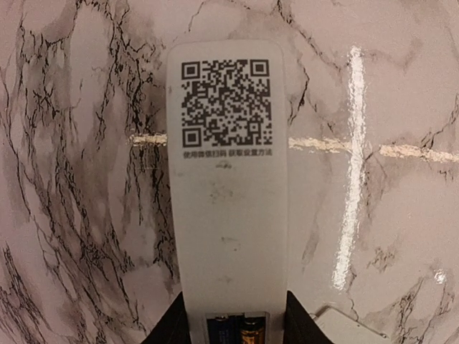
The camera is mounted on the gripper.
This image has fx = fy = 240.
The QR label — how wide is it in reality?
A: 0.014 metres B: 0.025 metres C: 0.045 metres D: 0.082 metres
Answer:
B: 0.025 metres
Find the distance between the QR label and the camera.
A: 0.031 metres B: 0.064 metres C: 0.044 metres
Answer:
B: 0.064 metres
